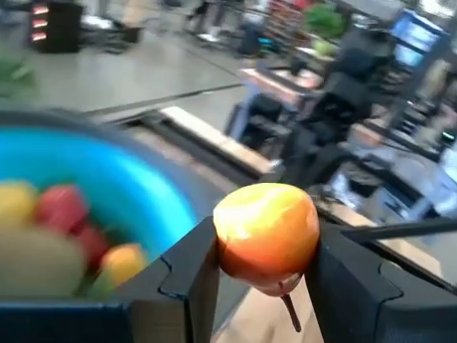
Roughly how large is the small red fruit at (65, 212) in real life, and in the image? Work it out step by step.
Physical size ≈ 3.0 cm
Endpoints: (44, 191), (78, 225)
Apparent size = √((78 − 44)² + (225 − 191)²) = 48 px
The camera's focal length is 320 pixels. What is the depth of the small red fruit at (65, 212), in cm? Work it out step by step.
Distance = focal length × physical size / apparent size = 320 × 3.0 / 48 = 20.0 cm
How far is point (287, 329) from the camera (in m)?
0.43
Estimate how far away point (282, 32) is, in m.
4.33
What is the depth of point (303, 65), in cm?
216.0
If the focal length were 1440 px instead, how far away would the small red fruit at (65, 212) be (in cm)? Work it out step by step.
Distance = focal length × physical size / apparent size = 1440 × 3.0 / 48 = 90.0 cm
